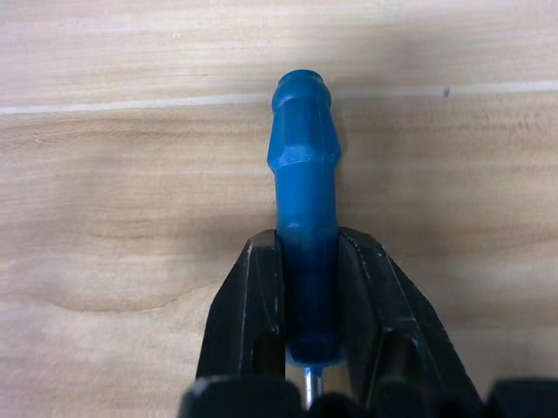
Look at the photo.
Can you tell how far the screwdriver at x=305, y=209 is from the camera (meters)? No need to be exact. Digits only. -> 0.09
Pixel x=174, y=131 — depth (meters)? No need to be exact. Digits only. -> 0.13
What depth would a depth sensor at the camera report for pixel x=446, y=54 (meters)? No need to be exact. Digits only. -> 0.13
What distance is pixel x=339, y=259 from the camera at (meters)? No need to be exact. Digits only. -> 0.09
